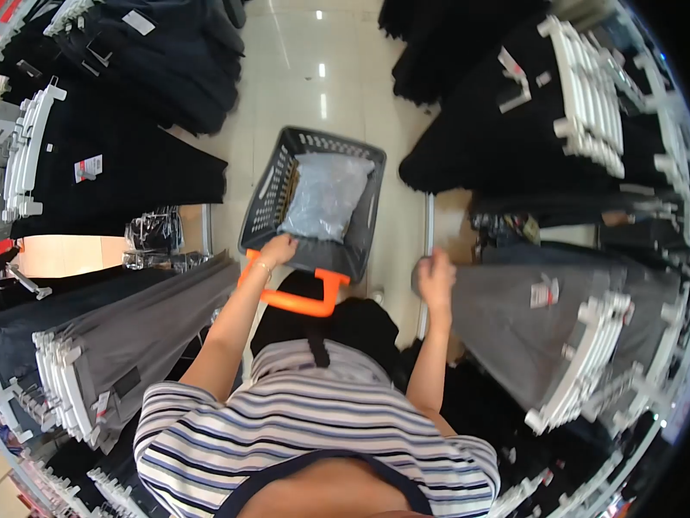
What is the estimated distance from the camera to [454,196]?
1313 millimetres

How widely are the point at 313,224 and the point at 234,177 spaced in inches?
22.40

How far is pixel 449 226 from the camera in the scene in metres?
1.393

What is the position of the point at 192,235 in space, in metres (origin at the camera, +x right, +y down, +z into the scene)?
(-0.849, -0.135, 1.314)

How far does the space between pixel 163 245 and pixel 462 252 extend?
169.2 cm

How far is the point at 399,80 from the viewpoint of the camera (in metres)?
1.133

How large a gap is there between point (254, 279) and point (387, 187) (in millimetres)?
1133

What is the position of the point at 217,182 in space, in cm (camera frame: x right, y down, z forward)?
(-60.6, -37.1, 113.6)

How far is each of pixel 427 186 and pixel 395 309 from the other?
2.206ft

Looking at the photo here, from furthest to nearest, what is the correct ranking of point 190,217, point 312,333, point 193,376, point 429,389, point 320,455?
point 190,217
point 312,333
point 429,389
point 193,376
point 320,455

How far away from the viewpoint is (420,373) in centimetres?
45.1

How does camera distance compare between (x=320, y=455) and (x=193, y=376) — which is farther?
(x=193, y=376)

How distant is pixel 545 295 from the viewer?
18.50 inches

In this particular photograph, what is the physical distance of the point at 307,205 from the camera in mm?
1160

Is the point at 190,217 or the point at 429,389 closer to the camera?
the point at 429,389

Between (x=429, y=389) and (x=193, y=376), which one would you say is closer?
(x=193, y=376)

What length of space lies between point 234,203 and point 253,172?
20.3 centimetres

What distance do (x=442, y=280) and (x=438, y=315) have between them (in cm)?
7.0

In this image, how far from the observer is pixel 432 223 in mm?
1418

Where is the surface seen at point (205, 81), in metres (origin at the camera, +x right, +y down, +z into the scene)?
(-0.579, -0.782, 0.849)

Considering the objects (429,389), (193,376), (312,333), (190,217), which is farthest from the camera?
(190,217)

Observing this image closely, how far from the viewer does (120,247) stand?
4.070ft

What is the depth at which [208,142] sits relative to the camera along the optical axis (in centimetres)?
127.1
